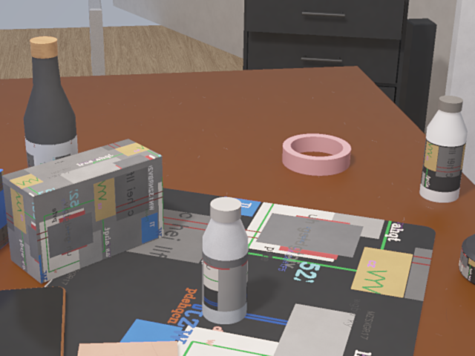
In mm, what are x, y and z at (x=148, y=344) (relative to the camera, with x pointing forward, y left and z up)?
(828, 86, -160)

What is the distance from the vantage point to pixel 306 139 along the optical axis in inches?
50.25

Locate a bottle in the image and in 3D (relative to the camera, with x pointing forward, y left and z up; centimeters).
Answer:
(225,263), at (84.1, 1.2, -8.4)

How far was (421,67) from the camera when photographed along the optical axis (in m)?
3.254

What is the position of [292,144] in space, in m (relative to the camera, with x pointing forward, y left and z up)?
(1.257, -0.080, 0.049)

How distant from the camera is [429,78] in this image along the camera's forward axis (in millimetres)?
3278

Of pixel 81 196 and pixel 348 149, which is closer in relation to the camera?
pixel 81 196

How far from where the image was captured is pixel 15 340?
825mm

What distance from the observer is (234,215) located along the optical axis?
83.0 cm

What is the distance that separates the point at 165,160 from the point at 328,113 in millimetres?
330

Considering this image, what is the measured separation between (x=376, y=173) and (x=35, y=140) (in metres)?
0.485

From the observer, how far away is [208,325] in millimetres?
867

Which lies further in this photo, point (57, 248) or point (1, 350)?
point (57, 248)

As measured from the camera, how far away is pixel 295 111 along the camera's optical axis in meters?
1.441

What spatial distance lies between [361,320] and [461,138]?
0.336 metres

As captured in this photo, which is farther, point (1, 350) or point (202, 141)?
point (202, 141)

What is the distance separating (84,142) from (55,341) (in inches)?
20.77

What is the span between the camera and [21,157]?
49.10 inches

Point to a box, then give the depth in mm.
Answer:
[83, 208], 938 mm
